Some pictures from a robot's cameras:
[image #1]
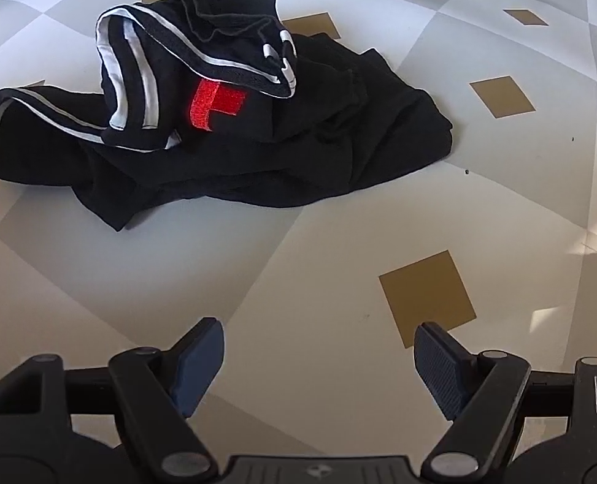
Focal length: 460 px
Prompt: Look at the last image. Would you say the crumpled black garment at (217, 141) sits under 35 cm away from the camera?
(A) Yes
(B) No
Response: (A) Yes

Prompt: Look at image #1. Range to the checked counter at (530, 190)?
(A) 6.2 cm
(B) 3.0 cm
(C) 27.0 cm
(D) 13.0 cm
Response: (C) 27.0 cm

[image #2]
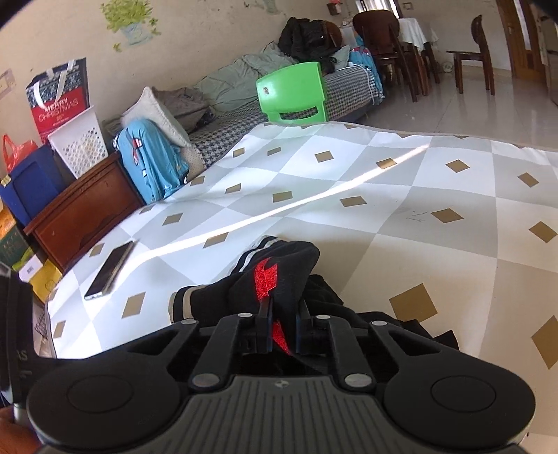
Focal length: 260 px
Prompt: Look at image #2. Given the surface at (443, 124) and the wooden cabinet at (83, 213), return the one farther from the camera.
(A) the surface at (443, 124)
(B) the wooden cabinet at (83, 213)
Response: (A) the surface at (443, 124)

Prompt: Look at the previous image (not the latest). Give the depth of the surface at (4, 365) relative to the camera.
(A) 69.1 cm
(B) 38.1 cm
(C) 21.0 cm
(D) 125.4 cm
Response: (C) 21.0 cm

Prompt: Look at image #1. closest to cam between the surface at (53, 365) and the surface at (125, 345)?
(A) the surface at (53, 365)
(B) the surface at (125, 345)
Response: (A) the surface at (53, 365)

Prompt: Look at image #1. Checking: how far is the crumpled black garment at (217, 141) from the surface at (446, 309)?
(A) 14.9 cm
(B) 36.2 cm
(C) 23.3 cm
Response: (A) 14.9 cm

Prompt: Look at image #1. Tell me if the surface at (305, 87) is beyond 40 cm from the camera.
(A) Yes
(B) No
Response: (B) No

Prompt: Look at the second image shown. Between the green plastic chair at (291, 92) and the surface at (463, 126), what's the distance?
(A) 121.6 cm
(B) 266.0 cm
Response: (A) 121.6 cm

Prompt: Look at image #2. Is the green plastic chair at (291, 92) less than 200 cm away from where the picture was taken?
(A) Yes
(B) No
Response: (A) Yes

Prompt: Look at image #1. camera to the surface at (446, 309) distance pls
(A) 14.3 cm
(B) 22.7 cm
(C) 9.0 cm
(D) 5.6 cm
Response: (B) 22.7 cm

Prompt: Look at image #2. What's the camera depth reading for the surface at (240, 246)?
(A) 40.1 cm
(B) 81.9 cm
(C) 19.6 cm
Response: (A) 40.1 cm

